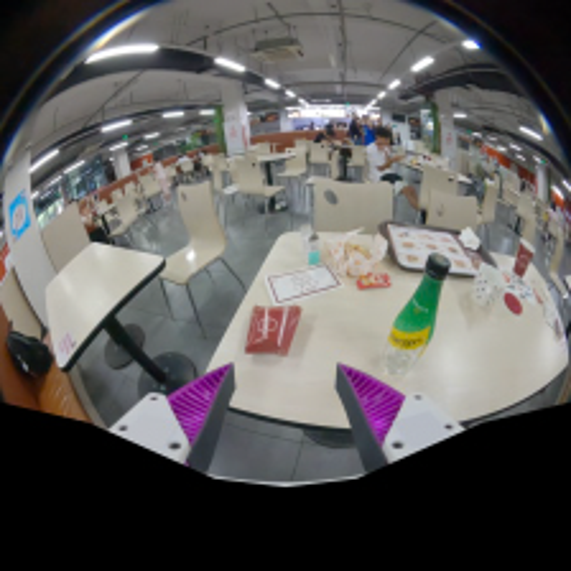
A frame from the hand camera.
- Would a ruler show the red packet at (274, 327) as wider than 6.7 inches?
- No.
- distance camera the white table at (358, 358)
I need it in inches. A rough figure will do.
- Around 14 inches.
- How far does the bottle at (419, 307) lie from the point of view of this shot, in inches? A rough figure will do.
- Around 10 inches.
